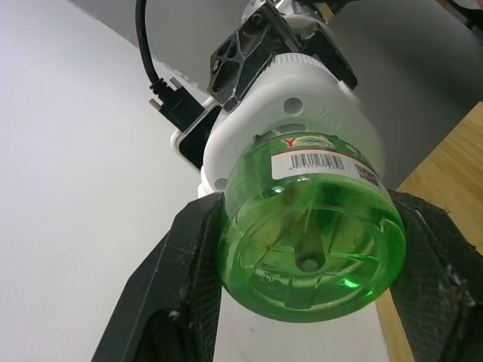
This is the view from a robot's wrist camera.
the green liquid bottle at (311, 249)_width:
38 mm
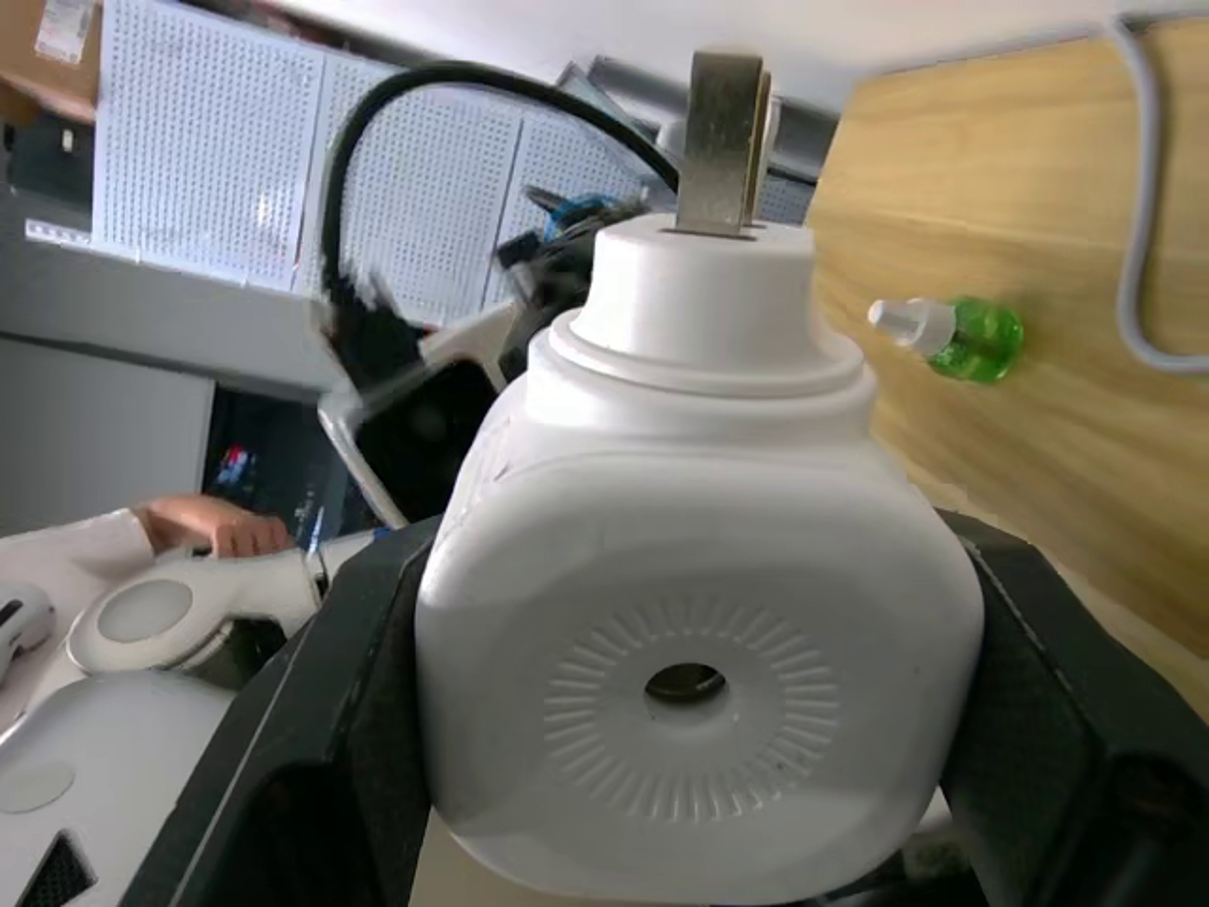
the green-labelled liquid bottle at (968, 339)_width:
39 mm
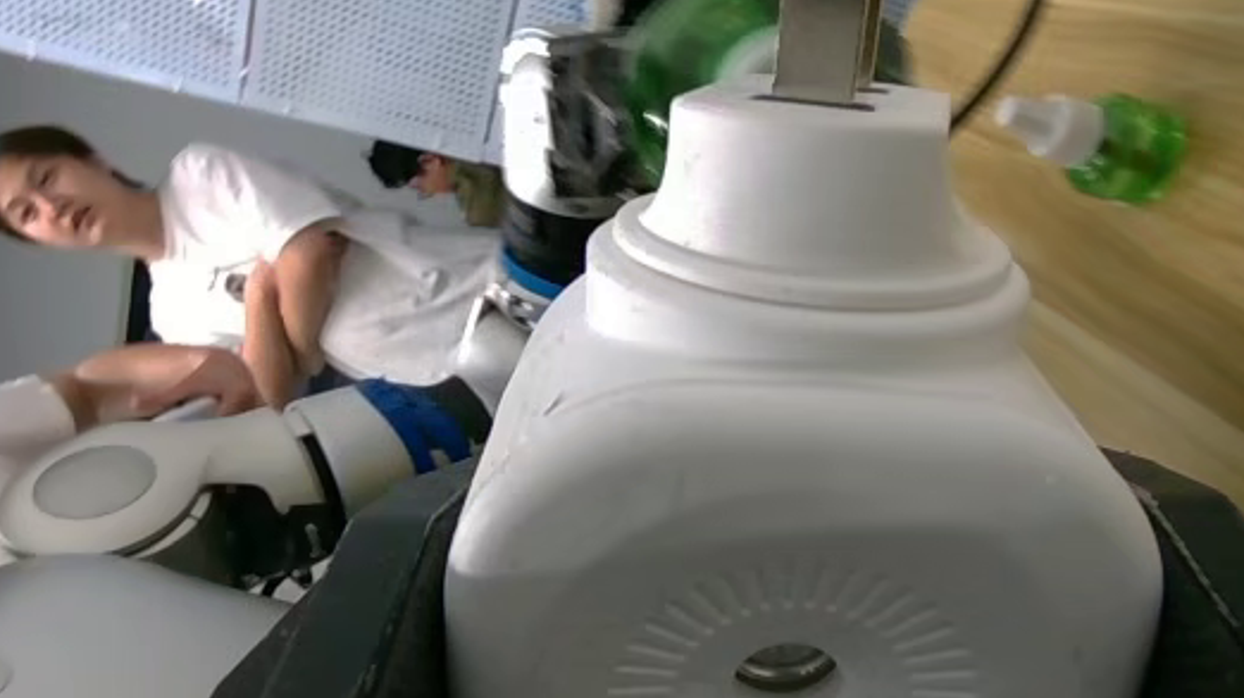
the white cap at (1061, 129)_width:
26 mm
